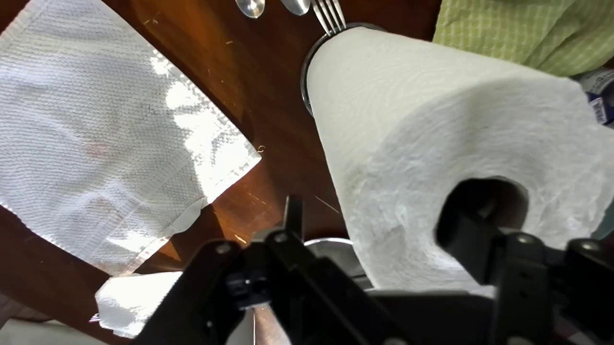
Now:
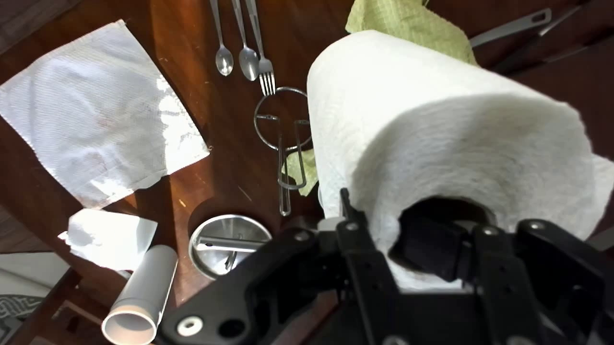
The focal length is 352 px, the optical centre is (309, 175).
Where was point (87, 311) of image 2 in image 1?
out of view
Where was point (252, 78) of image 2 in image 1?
[302, 11]
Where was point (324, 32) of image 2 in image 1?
out of view
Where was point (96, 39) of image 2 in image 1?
[36, 16]
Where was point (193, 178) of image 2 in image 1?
[247, 200]
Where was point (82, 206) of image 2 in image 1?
[107, 275]
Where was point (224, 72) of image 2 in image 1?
[252, 10]
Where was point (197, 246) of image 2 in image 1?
hidden
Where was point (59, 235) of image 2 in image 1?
[91, 319]
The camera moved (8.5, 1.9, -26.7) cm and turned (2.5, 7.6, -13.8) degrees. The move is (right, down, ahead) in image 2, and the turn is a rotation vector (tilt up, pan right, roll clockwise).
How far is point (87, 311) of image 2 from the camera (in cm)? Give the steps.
Same point in image 1: out of view, so can't triangulate
Estimated depth ~ 89.2 cm
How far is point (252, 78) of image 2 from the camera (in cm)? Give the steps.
Same point in image 1: (302, 11)
Lens distortion: small
Without the rotation = (302, 11) rotated by (-2.5, -7.6, 13.8) degrees = (293, 26)
Shift in y = 26 - 78 = -52 px
Pixels from centre = 26 - 175 = -149 px
Depth = (focal length * move down - pixels from centre * move ahead) / shift = (352 * 1.9 - (-149) * (-26.7)) / (-52) = (668.8 - 3978.3) / (-52) = -3309.5 / (-52) = 63.6 cm
